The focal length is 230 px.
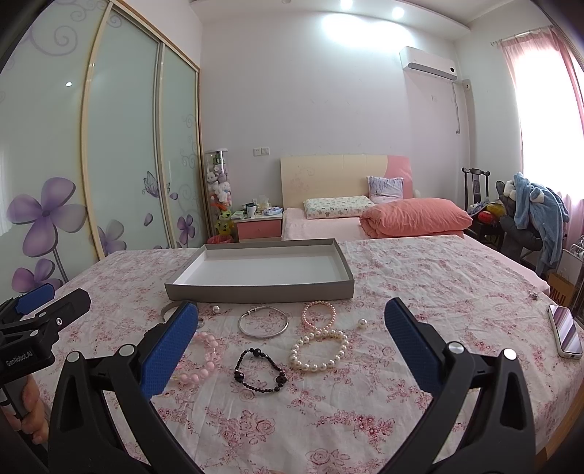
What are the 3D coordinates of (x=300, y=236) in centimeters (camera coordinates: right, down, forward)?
(6.7, 0.0, 162.7)

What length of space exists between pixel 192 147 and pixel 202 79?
3.011ft

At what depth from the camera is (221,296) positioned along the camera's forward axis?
0.35 meters

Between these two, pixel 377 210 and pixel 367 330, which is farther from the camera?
pixel 377 210

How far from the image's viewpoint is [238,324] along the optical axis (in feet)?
1.00

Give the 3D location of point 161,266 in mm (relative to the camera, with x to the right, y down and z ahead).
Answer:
(-340, 78, 516)

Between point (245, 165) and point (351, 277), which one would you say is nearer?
point (351, 277)

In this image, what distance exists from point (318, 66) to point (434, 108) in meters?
1.57

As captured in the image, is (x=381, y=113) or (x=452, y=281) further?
(x=381, y=113)

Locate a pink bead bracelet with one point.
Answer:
(208, 350)

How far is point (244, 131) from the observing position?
2265 millimetres

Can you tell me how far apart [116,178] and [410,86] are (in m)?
3.14

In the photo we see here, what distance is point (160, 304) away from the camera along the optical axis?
0.35 meters

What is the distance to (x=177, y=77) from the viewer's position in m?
1.56

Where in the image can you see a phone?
(566, 332)

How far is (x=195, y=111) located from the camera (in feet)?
6.89

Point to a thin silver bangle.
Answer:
(263,323)

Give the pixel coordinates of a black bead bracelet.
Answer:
(261, 370)

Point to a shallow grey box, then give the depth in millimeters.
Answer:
(263, 292), 347 millimeters

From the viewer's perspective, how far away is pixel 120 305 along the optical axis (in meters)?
0.34

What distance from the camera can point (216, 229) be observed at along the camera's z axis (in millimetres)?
2370

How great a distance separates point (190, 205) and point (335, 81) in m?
2.09
